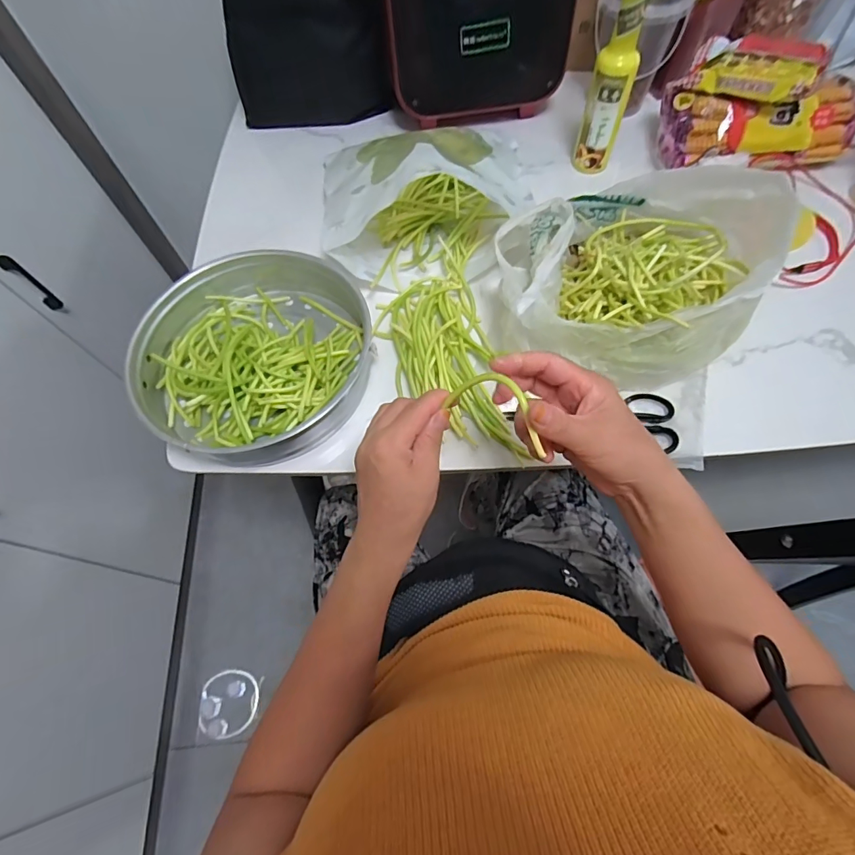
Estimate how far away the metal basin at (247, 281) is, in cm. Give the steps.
Opposite edges: (125, 358), (371, 358)
Real span: about 28.2 cm
Span in pixels = 371 - 125 = 246 px
Focal length: about 450 px
Depth = focal length * real span / span in pixels = 450 * 28.2 / 246 = 51.6 cm
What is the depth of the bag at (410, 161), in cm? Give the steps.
Opposite edges: (324, 200), (532, 200)
Real span: about 27.3 cm
Span in pixels = 532 - 324 = 208 px
Depth = focal length * real span / span in pixels = 450 * 27.3 / 208 = 59.1 cm
